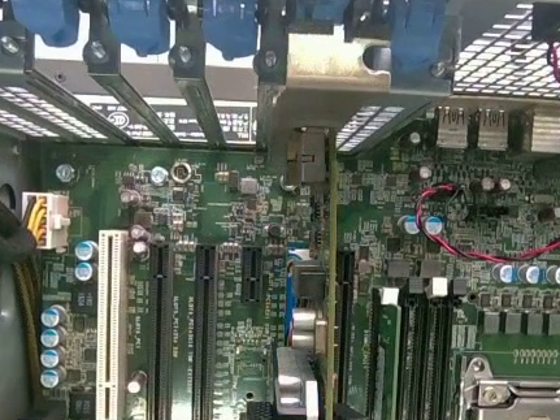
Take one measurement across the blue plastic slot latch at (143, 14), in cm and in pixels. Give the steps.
Real size ~ 1.2 cm
Edge pixels: (111, 19), (165, 12)
Size in the image = sqrt((165 - 111)**2 + (19 - 12)**2) = 54 px
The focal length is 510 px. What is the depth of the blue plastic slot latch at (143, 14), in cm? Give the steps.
Distance = focal length * real size / size in the image = 510 * 1.2 / 54 = 11.3 cm
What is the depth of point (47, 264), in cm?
22.8
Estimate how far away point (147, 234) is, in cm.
22.5
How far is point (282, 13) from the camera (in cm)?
11.8
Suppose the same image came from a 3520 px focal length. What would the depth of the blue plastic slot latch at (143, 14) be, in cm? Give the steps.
Distance = focal length * real size / size in the image = 3520 * 1.2 / 54 = 78.2 cm
